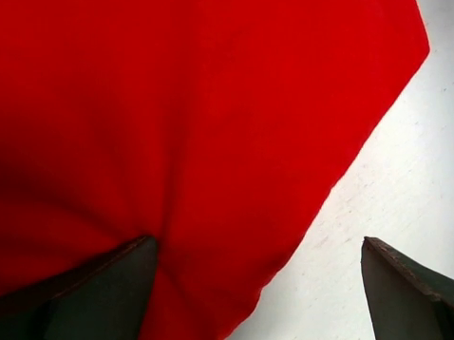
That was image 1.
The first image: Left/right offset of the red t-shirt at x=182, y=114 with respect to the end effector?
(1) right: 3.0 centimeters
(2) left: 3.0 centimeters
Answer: 2
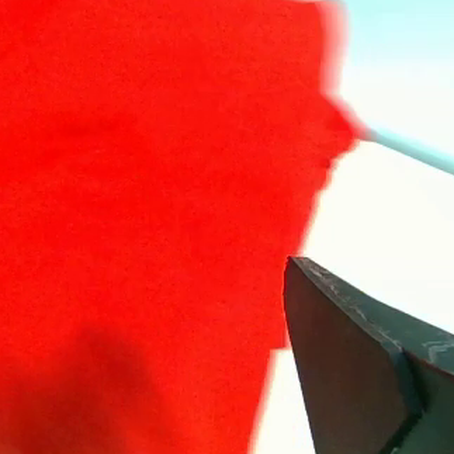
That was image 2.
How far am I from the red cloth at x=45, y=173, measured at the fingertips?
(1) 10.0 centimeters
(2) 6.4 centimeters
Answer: 1
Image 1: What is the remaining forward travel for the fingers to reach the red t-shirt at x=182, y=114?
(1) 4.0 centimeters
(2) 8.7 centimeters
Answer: 1
